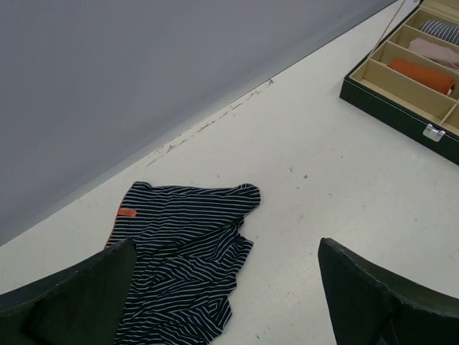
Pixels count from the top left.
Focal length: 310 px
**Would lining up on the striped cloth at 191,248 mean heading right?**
No

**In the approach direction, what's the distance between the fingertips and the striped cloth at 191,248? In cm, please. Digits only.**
16.1

